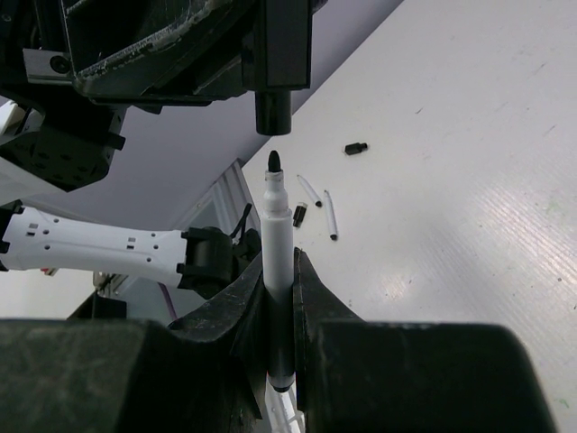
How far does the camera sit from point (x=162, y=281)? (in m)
0.458 m

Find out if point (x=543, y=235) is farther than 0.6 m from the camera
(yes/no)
no

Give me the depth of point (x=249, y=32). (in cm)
8.3 cm

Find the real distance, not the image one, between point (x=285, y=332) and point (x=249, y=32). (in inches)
3.4 in

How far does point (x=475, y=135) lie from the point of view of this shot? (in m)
0.427 m

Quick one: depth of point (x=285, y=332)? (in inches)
4.4 in

